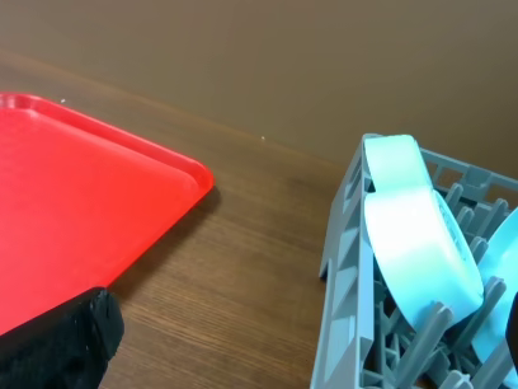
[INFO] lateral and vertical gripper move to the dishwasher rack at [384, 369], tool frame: Right by 5.2 cm / down by 19.0 cm.
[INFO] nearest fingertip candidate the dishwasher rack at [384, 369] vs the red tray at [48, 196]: The dishwasher rack.
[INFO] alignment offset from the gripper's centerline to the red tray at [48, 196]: Left by 24.4 cm / down by 11.7 cm.
